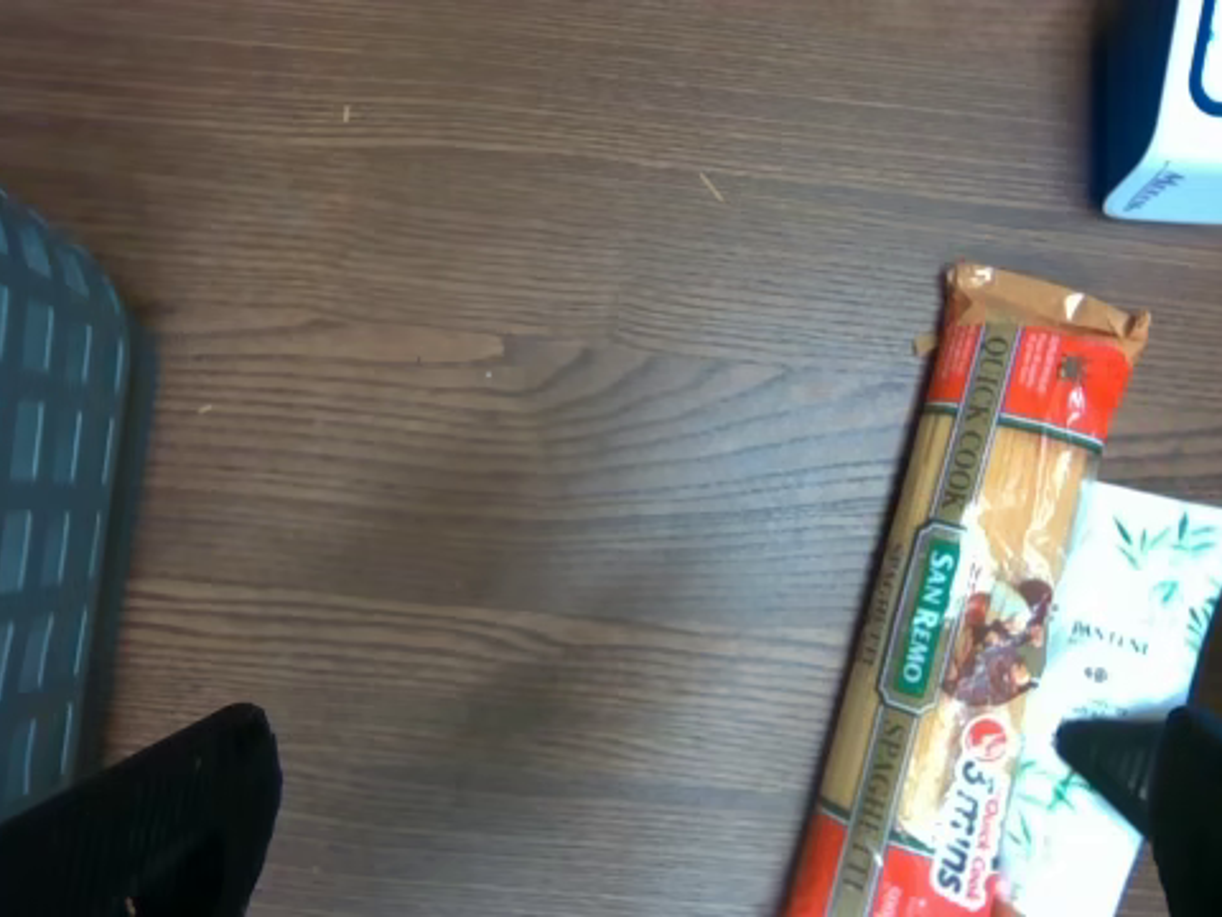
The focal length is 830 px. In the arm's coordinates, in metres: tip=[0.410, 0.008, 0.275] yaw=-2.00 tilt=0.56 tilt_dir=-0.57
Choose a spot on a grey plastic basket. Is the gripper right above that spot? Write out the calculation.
Grey plastic basket: pixel (14, 334)
Where the gripper would land: (646, 597)
Offset right in the image ≈ -0.213 m
Offset up in the image ≈ 0.090 m
Image right, in the arm's axes = (cos(yaw), sin(yaw)) = (cos(-2.00), sin(-2.00)) = (-0.416, -0.909)
Image up, in the arm's axes = (-sin(yaw), cos(yaw)) = (0.909, -0.416)
Move = offset right × image right + offset up × image up = -0.213 × (-0.416, -0.909) + 0.090 × (0.909, -0.416) = (0.170, 0.156) m
Target = tip + move = (0.410, 0.008) + (0.170, 0.156) = (0.580, 0.164) m
Distance to move = √(0.170² + 0.156²) = 0.231 m
Lined up (within 0.02 m)? 0.231 ≥ 0.02, so no
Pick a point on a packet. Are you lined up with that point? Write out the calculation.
Packet: pixel (1042, 345)
Where the gripper would land: (646, 597)
Offset right in the image ≈ 0.168 m
Offset up in the image ≈ 0.113 m
Image right, in the arm's axes = (cos(yaw), sin(yaw)) = (cos(-2.00), sin(-2.00)) = (-0.416, -0.909)
Image up, in the arm's axes = (-sin(yaw), cos(yaw)) = (0.909, -0.416)
Move = offset right × image right + offset up × image up = 0.168 × (-0.416, -0.909) + 0.113 × (0.909, -0.416) = (0.033, -0.200) m
Target = tip + move = (0.410, 0.008) + (0.033, -0.200) = (0.443, -0.192) m
Distance to move = √(0.033² + (-0.200)²) = 0.203 m
Lined up (within 0.02 m)? 0.203 ≥ 0.02, so no
